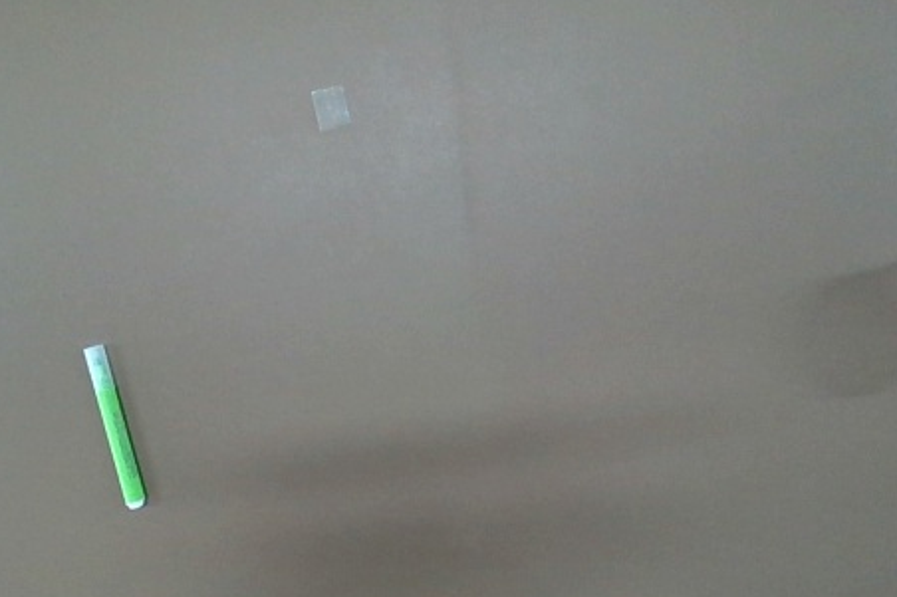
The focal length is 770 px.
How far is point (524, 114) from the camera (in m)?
0.562
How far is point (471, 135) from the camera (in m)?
0.565
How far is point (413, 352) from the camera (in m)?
0.586
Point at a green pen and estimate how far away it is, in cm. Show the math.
Pixel: (96, 354)
Edge pixels: (93, 345), (138, 508)
Size in pixels = sqrt((138 - 93)**2 + (508 - 345)**2) = 169 px
Actual size ~ 13.3 cm
Distance = focal length * actual size / size in pixels = 770 * 13.3 / 169 = 60.6 cm
